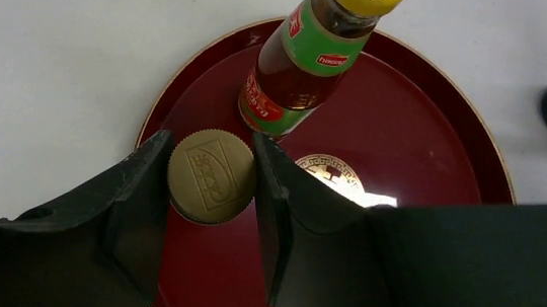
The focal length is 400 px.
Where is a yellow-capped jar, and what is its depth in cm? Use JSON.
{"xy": [305, 58], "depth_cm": 19.8}
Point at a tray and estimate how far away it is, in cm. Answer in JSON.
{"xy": [397, 136], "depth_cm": 33.7}
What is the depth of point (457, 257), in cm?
3.0
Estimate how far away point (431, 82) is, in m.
0.35
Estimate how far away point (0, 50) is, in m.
0.32
